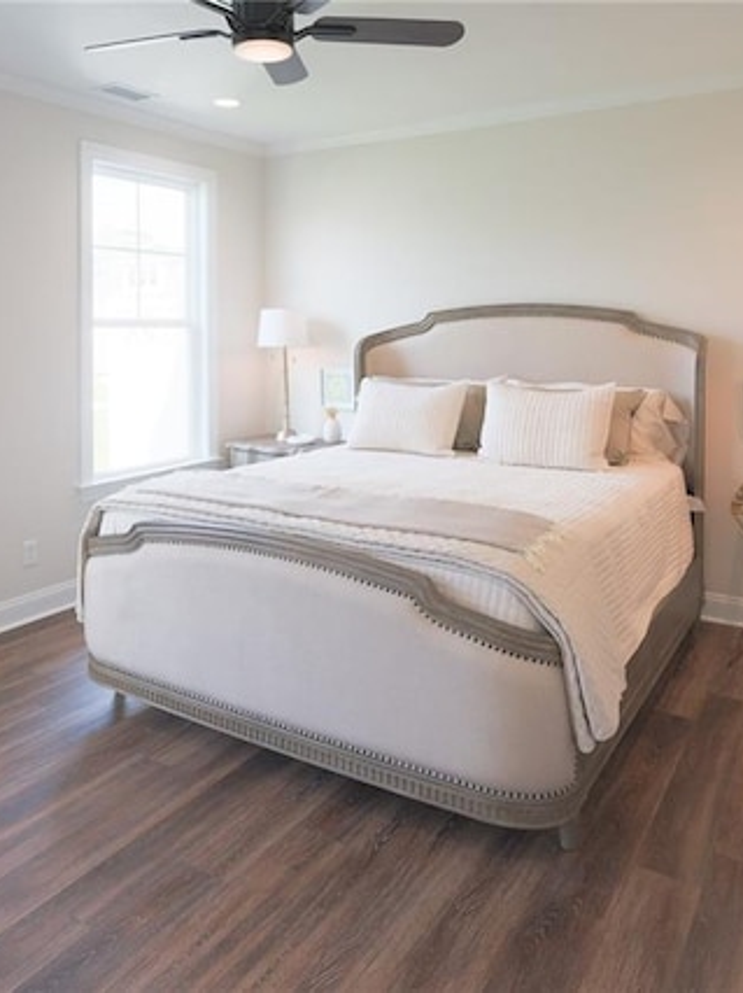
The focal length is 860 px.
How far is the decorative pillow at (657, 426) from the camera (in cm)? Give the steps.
Edges: (657, 389), (657, 460)
Real size ≈ 33.4 cm
Size in the image = 460 − 389 = 71 px
Depth = focal length × real size ÷ size in the image = 860 × 33.4 ÷ 71 = 404.6 cm
